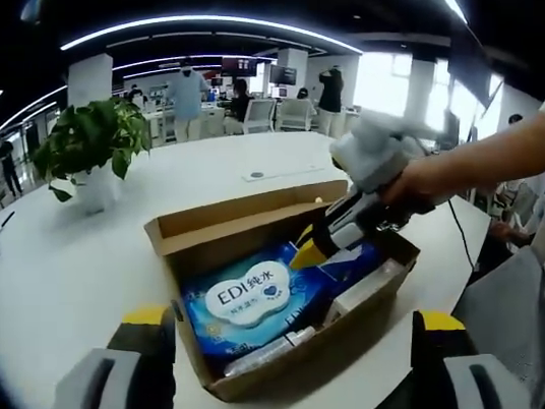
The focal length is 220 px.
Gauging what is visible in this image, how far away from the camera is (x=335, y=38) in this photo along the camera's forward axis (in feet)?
12.123

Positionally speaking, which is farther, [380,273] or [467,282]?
[467,282]

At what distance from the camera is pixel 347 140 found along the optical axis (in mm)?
209

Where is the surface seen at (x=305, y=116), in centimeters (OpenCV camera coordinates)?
(50.0, -140.5, 318.7)

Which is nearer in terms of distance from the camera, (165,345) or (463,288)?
(165,345)

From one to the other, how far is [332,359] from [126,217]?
50.7 centimetres

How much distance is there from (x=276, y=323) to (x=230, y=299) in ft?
0.199

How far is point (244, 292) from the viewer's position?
0.778 feet

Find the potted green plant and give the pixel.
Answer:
(91, 145)

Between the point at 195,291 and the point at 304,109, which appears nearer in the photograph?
the point at 195,291

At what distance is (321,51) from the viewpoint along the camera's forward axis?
4844 millimetres

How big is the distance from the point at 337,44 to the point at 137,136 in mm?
5542

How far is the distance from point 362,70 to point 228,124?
3897 millimetres

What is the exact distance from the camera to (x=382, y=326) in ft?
0.750

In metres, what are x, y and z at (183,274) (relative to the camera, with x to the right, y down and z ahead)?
(-0.110, 0.083, 0.235)

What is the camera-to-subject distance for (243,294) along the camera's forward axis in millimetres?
235

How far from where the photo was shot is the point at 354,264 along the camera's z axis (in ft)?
0.871

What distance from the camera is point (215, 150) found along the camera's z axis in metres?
0.883
